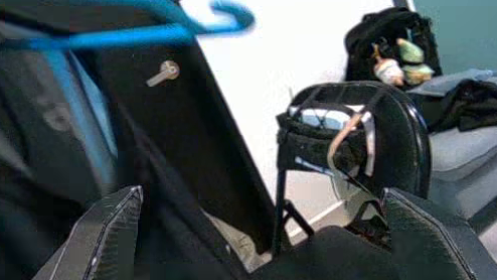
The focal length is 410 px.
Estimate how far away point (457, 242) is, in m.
0.082
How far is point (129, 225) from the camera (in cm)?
9.7
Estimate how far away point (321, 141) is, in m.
0.674
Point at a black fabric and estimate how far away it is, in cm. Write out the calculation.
Location: (475, 105)
Edge pixels: (468, 80), (477, 127)
Span in pixels = √((477 − 468)² + (127 − 80)²) = 48 px
Actual span ≈ 12.9 cm
Depth = focal length × actual span / span in pixels = 410 × 12.9 / 48 = 110.2 cm
